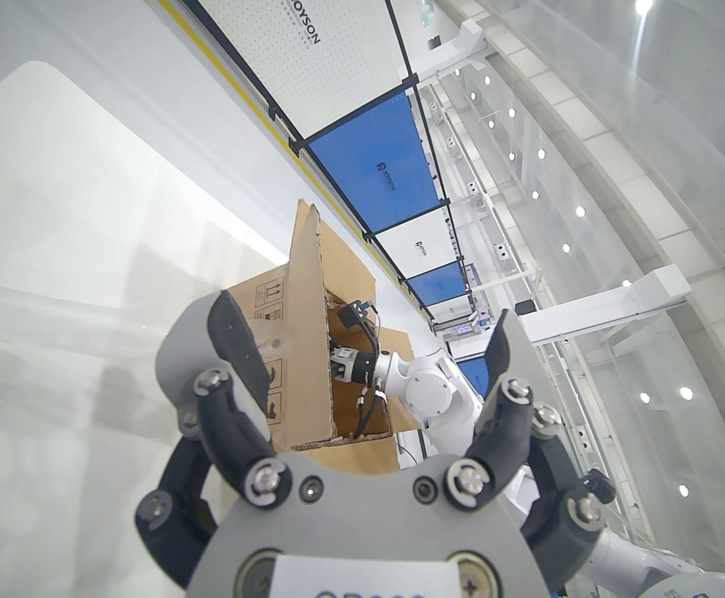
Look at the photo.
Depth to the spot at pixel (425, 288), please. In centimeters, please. Its depth is about 481.4 centimeters.
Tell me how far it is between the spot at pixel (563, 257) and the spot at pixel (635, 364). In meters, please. About 2.569 meters.
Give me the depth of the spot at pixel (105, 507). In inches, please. The depth is 9.2 inches.
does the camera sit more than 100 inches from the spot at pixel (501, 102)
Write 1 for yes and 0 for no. 1
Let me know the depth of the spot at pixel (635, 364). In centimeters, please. 504.3 centimeters or so.
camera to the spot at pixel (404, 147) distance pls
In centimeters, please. It's about 247.2 centimeters away.
